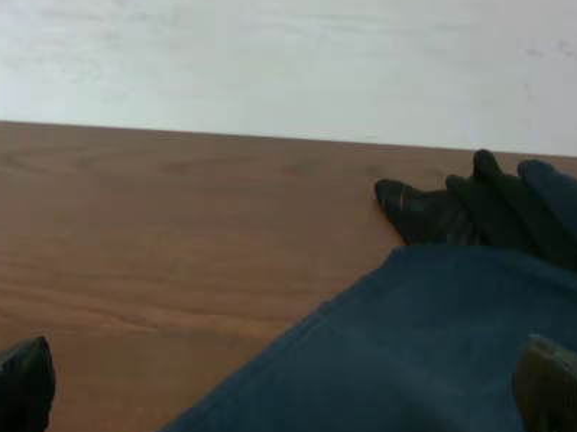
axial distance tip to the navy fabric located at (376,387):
13.9 cm.
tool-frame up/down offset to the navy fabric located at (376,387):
14.7 cm down.
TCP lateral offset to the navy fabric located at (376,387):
5.7 cm right.
